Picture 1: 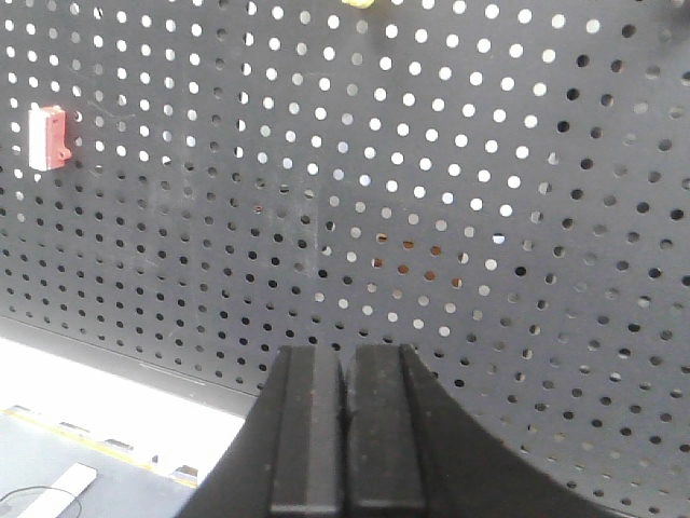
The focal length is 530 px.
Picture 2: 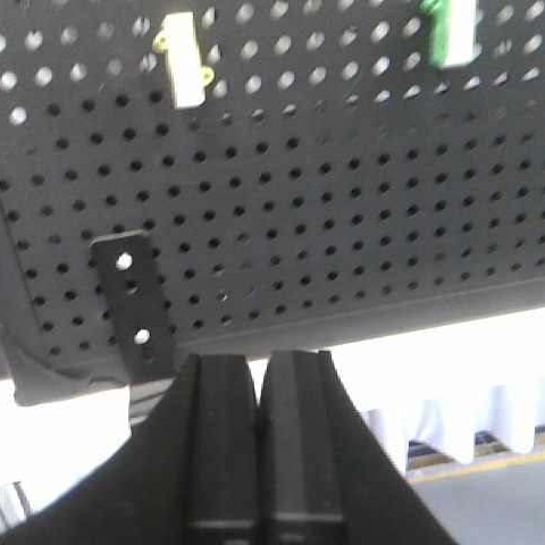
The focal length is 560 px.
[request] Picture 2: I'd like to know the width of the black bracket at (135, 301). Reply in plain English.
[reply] About 3.1 cm.
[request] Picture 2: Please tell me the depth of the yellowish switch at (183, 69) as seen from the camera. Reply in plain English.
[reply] About 25.4 cm.
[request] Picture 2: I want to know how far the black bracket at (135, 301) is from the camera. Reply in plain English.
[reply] 30.5 cm.
